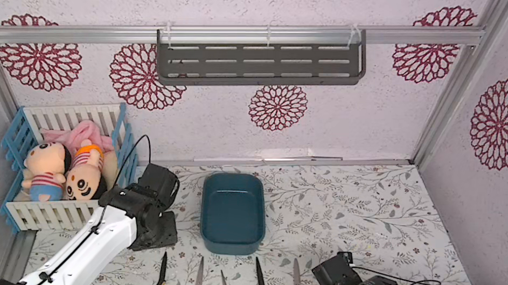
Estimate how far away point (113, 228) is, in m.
0.57
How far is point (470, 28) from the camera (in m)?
0.97
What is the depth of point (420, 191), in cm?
117.2
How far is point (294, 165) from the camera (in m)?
1.25
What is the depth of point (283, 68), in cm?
96.0
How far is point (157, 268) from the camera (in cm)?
100.8
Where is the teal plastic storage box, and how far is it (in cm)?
(232, 209), 111.2 cm
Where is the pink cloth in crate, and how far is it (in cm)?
(88, 130), 110.8 cm
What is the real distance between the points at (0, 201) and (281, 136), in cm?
81.3
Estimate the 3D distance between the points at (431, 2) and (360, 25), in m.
0.17
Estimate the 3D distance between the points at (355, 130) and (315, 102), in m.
0.17
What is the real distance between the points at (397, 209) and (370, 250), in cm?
17.7
